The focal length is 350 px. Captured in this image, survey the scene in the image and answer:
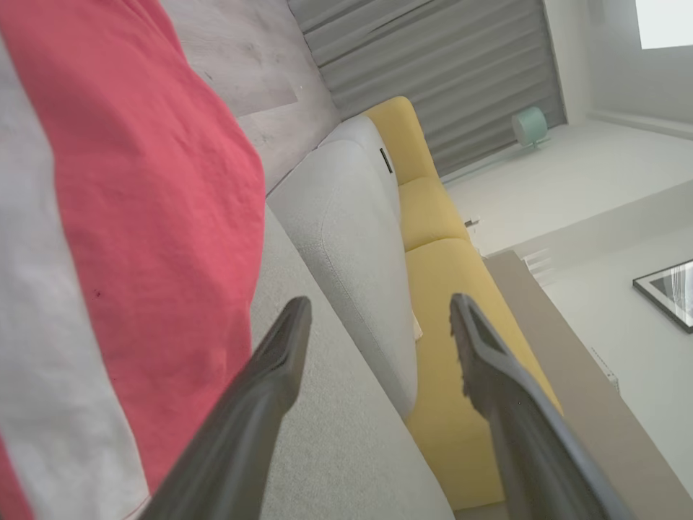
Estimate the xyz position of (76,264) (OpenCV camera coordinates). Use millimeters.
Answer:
(-97, 2, 132)

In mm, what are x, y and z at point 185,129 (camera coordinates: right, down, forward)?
(-74, -60, 171)

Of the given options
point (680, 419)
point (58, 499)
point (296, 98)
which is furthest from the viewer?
point (296, 98)

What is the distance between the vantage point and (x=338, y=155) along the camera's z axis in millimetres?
1269

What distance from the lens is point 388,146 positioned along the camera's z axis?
9.239 ft

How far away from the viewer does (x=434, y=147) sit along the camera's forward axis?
11.943ft

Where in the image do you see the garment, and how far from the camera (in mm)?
(96, 217), 135 mm

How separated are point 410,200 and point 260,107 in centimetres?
118.3

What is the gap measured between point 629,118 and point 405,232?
232.8 centimetres

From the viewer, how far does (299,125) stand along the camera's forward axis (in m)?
2.06

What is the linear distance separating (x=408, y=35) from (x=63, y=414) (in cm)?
378.4

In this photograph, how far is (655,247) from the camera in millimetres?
1789

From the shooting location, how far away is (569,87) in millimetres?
3205

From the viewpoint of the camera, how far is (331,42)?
3.31 m

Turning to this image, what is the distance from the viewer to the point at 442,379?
970mm

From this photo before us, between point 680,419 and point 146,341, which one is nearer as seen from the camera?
point 146,341

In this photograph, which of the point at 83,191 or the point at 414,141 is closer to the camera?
the point at 83,191

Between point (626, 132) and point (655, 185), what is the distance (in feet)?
3.51
